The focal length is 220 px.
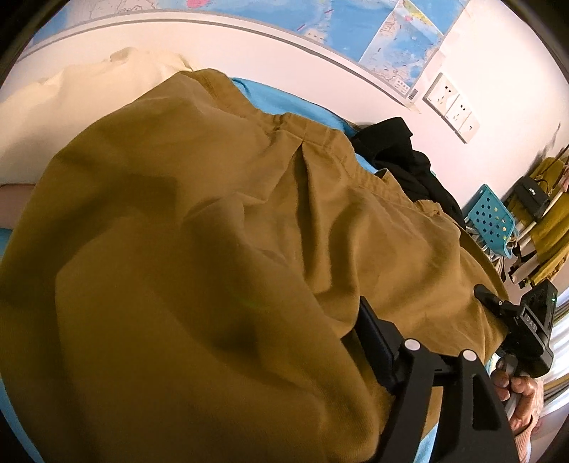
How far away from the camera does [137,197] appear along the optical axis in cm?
7.7

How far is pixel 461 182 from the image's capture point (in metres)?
0.515

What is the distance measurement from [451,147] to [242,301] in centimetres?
61.4

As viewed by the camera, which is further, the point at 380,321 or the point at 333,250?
the point at 333,250

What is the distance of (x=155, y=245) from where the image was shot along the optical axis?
0.073 metres

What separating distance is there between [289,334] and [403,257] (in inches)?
4.32

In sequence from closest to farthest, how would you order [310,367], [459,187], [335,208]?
[310,367], [335,208], [459,187]

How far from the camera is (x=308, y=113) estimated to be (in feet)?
0.978

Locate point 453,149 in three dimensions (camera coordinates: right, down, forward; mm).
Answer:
(438, -246, 402)

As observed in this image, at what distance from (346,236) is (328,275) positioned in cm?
3.0

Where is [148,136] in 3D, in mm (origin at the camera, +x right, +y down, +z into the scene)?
(-67, -52, 81)

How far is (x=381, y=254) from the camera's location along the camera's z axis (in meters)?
0.130

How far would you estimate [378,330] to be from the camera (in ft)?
0.271

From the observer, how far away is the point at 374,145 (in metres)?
0.298

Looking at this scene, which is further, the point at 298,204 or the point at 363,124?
the point at 363,124

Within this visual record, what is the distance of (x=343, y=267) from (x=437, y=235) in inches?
5.09

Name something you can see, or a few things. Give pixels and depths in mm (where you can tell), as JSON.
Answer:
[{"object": "large mustard-brown garment", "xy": [220, 249], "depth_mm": 73}, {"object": "teal perforated basket", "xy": [492, 217]}, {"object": "cream cloth", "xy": [71, 100]}, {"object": "black garment", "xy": [402, 153], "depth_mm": 286}]

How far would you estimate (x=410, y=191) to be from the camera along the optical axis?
309 mm
